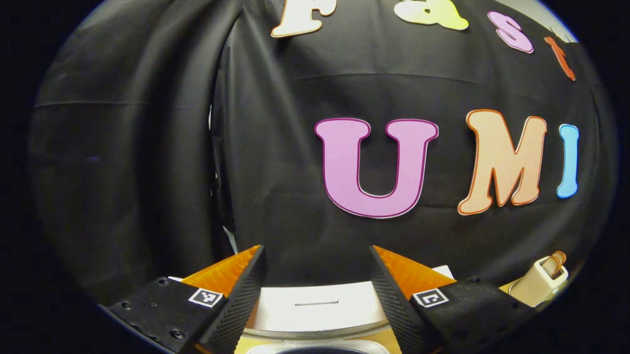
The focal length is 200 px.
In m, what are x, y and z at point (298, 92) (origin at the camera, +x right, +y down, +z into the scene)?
(-0.044, -0.255, 0.485)

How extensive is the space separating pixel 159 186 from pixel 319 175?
395mm

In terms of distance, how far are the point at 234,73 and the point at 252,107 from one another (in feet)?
0.470

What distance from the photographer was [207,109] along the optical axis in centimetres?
45.1

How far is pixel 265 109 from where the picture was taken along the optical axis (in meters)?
0.513

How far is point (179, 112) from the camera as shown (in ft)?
1.258

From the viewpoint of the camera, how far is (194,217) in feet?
1.455

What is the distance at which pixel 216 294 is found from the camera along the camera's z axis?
6.9cm

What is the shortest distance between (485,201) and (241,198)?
657mm

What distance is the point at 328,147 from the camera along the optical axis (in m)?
0.475

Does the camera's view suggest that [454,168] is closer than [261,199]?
Yes

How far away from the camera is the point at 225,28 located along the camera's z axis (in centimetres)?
43.3

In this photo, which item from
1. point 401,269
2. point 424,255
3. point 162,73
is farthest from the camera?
point 424,255

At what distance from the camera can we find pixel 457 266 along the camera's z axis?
43.1 cm

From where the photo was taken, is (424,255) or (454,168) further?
(424,255)

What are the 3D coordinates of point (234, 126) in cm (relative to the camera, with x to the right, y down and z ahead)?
(-22.2, -15.4, 50.0)

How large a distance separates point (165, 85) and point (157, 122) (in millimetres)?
106

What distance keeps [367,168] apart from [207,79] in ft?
1.678

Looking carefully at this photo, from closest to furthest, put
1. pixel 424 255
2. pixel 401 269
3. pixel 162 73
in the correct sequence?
pixel 401 269 → pixel 162 73 → pixel 424 255

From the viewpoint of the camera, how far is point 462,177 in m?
0.377

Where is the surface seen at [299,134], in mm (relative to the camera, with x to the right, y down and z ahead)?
(-40, -124, 496)

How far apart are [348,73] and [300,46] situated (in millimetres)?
193

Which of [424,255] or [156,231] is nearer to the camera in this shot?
[156,231]
